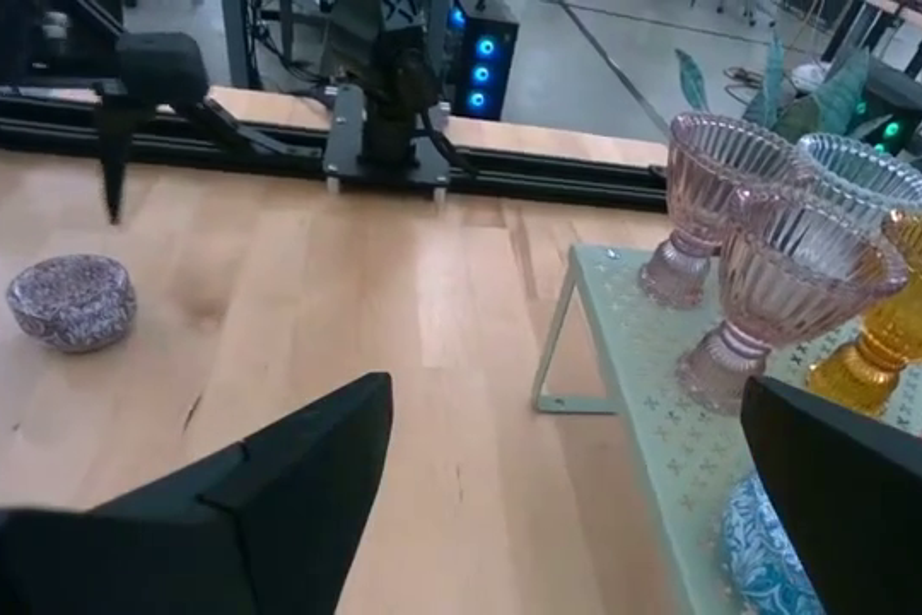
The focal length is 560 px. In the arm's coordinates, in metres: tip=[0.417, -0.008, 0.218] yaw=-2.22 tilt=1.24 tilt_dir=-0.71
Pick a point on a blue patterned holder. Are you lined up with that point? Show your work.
Blue patterned holder: pixel (772, 581)
Where the gripper would land if lowered vertically: below the picture
Gap right in the picture ≈ 0.083 m
Gap up in the picture ≈ 0.005 m
Picture right, in the arm's axes = (cos(yaw), sin(yaw)) = (cos(-2.22), sin(-2.22)) = (-0.605, -0.797)
Picture up, in the arm's axes = (-sin(yaw), cos(yaw)) = (0.797, -0.605)
Move = gap right × picture right + gap up × picture up = 0.083 × (-0.605, -0.797) + 0.005 × (0.797, -0.605) = (-0.046, -0.069) m
Goal = tip + move = (0.417, -0.008) + (-0.046, -0.069) = (0.371, -0.077) m
Length of the move = √((-0.046)² + (-0.069)²) = 0.083 m
Lined up (within 0.02 m)? 0.083 ≥ 0.02, so no
